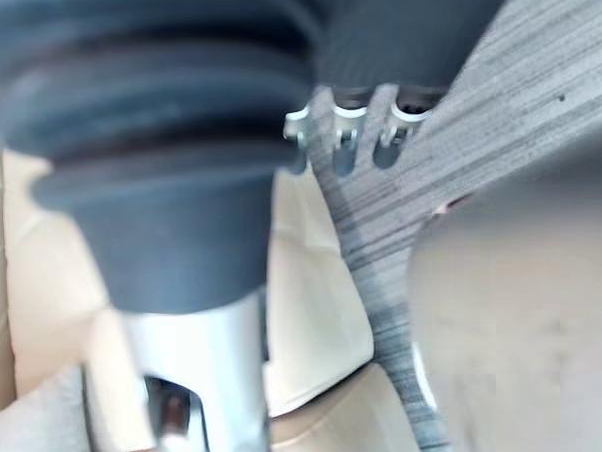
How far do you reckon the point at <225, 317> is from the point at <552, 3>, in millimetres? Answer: Approximately 766 mm.
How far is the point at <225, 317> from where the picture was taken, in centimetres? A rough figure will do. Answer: Looks like 6 cm.
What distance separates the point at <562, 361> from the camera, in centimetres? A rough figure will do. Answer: I'd say 5 cm.
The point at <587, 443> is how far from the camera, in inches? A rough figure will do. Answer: 2 in.
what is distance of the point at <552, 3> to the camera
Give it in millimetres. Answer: 530 mm or so.
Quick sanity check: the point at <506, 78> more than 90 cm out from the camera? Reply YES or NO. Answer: NO
